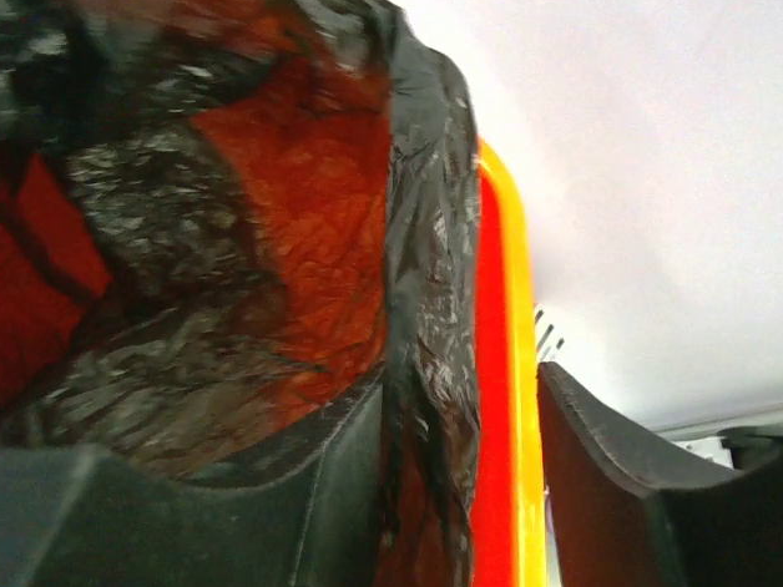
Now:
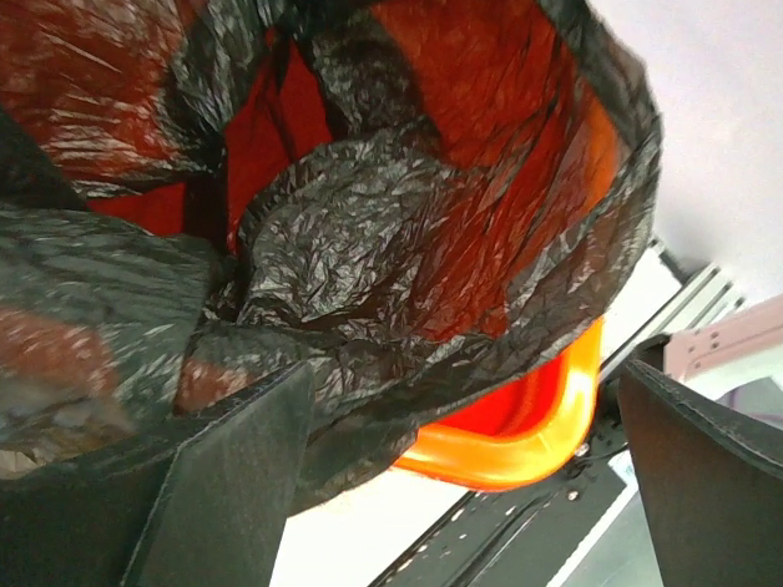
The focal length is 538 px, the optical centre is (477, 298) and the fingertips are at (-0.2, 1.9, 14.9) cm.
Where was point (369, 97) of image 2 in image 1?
[173, 242]
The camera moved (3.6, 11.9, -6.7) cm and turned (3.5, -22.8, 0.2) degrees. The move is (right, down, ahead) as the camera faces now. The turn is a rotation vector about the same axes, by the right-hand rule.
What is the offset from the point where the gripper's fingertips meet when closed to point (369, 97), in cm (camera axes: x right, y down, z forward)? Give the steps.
Same point in image 1: (173, 242)
Lens distortion: small
With the camera's turn undone = (173, 242) rotated by (-3.5, 22.8, -0.2) degrees = (415, 281)
Shift in y = 281 - 97 = 184 px
Pixels from centre = 281 - 298 = -17 px
Depth = (focal length × move down - pixels from centre × move ahead) / shift = (538 × 11.9 - (-17) × (-6.7)) / 184 = (6402.2 - 113.9) / 184 = 6288.3 / 184 = 34.2 cm
Right of the camera = (x - centre x) × depth / focal length = (369 - 477) × 34.2 / 538 = -6.9 cm
Down from the camera = (y - centre y) × depth / focal length = (97 - 298) × 34.2 / 538 = -12.8 cm
From the fingertips = (right, down, depth) - fingertips = (-6.9, -12.8, 34.2) - (-0.2, 1.9, 14.9) = (-6.7, -14.7, 19.3) cm
If I closed now, would that point be between the fingertips? no
